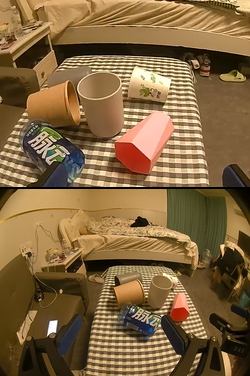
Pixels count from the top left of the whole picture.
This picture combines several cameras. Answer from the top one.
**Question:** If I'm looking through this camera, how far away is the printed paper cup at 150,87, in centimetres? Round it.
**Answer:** 37

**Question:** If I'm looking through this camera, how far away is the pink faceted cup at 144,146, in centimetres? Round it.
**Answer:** 25

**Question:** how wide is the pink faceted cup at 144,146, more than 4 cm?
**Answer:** Yes

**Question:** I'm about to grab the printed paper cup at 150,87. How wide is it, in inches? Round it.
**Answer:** 3

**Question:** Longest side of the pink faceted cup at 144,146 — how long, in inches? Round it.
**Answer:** 4

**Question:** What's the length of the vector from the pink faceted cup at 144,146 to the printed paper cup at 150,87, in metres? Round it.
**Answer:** 0.15

